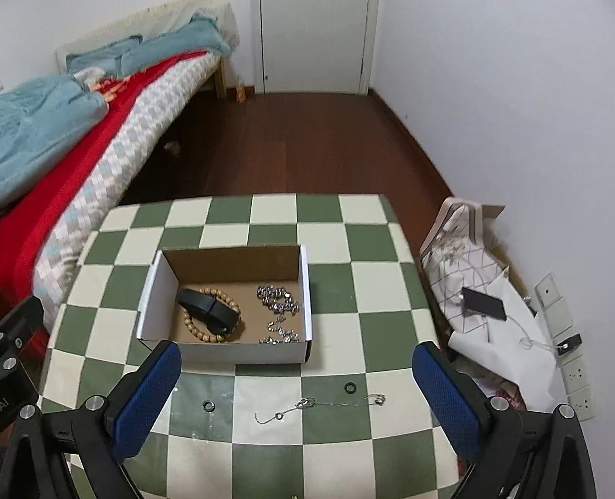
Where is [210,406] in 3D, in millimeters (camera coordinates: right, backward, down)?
(-106, -259, 173)

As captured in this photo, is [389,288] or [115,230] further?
[115,230]

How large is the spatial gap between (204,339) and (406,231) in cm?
93.6

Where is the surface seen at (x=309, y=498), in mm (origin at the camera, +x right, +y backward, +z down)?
(5, -200, 252)

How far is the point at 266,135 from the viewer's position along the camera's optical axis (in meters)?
1.502

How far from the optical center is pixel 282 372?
29.2 cm

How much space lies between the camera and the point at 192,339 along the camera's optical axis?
12.10 inches

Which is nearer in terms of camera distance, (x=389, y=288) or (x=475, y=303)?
(x=389, y=288)

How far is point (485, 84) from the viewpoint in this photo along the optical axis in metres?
0.741

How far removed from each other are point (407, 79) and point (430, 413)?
1713 millimetres

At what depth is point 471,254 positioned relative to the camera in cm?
74.1

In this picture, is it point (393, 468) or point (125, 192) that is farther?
point (125, 192)

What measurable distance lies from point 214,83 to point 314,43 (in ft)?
2.753

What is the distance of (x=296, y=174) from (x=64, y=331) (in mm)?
1122

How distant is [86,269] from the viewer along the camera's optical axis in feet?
1.186

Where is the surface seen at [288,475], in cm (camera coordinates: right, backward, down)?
(-1.7, -21.7, 23.0)

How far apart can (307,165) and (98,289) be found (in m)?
1.125

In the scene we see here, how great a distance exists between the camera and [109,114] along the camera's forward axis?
26.98 inches

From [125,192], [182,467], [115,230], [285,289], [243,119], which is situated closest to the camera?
[182,467]

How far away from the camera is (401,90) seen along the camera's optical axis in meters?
1.496

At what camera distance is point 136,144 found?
0.648 meters

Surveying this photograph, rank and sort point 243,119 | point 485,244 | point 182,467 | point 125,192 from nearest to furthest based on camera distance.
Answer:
point 182,467
point 125,192
point 485,244
point 243,119

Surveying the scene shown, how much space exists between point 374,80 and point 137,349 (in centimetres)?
232.1
